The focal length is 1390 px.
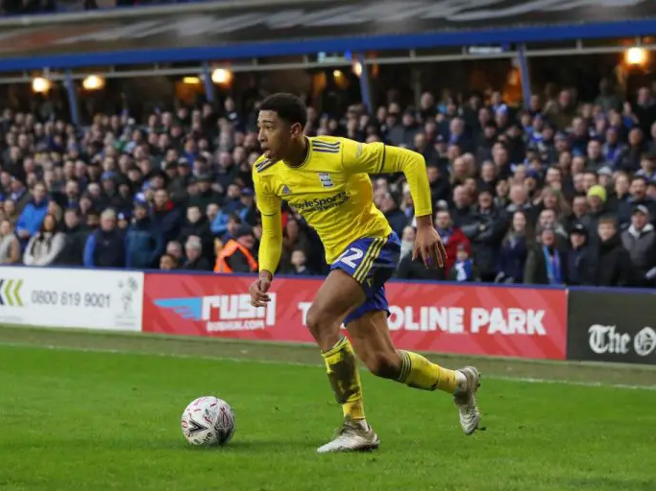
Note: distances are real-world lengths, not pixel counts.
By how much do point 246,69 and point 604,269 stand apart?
582 inches

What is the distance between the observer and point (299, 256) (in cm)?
1928

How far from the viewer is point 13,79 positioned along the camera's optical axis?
34846 mm

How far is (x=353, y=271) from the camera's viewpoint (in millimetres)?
8766

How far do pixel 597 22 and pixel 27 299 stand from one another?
35.9 ft

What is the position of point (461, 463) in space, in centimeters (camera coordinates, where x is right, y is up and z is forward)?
(78, -128, 813)

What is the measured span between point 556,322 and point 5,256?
34.2 feet

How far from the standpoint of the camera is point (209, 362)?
16.4 meters

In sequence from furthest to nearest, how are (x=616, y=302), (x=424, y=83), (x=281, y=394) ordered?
(x=424, y=83)
(x=616, y=302)
(x=281, y=394)

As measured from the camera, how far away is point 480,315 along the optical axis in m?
17.4

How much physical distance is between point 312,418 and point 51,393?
111 inches

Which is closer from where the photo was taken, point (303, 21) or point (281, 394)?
point (281, 394)

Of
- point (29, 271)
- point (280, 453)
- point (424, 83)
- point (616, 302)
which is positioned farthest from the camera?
point (424, 83)

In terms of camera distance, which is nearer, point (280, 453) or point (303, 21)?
point (280, 453)

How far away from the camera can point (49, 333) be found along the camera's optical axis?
812 inches

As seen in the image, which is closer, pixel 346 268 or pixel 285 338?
pixel 346 268

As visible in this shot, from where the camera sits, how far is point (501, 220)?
18.1 metres

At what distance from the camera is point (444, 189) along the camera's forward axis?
64.0 feet

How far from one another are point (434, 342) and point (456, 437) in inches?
318

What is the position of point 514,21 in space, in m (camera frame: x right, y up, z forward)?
(3.41, 4.10, 25.36)

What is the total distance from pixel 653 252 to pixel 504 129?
16.7 ft

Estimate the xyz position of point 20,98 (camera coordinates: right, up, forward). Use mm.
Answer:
(-7754, 3720, 34971)

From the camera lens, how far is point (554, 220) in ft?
57.8
